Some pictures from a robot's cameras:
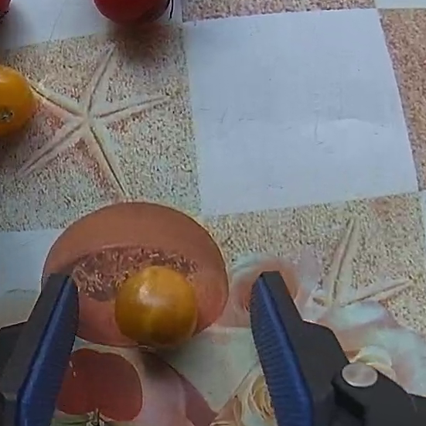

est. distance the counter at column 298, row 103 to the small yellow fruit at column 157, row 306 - 7.2cm
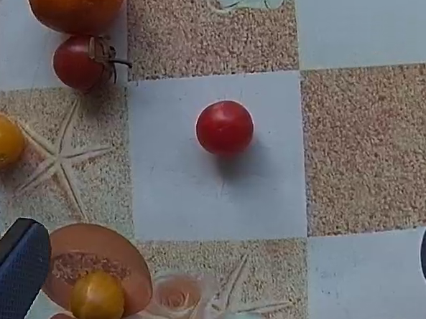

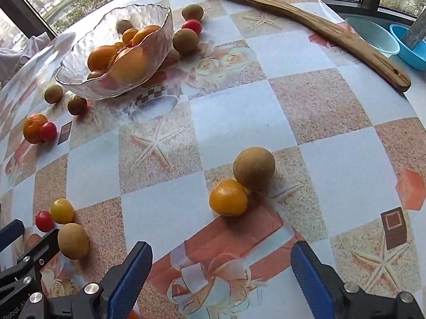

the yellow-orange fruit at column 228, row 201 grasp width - 2.2cm
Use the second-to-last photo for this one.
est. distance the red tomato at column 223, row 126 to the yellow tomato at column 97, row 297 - 8.1cm
